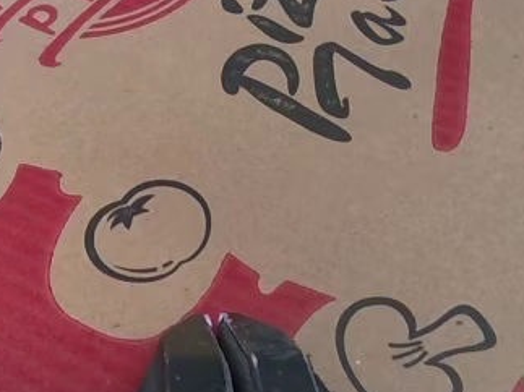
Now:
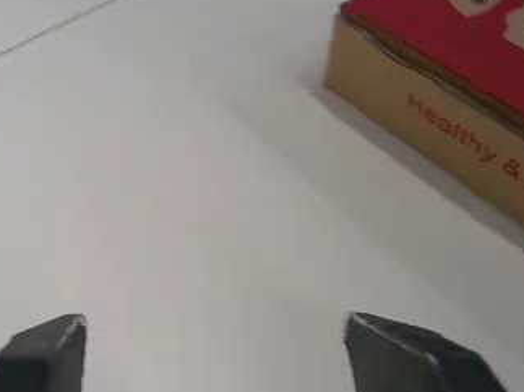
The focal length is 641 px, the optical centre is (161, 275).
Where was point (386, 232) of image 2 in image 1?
out of view
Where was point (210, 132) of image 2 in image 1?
out of view
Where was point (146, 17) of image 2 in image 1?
out of view
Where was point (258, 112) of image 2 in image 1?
out of view
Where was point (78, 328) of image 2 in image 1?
on the gripper
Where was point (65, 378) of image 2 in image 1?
on the gripper
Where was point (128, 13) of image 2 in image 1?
out of view
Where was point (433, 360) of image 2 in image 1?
on the gripper
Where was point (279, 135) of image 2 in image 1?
out of view
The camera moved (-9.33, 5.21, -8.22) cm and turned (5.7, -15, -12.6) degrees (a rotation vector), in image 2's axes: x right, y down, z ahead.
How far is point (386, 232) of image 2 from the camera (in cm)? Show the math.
Same point in image 1: out of view, so can't triangulate
Estimated depth ≈ 24.1 cm
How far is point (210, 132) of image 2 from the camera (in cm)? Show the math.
Same point in image 1: out of view, so can't triangulate
Estimated depth ≈ 27.4 cm
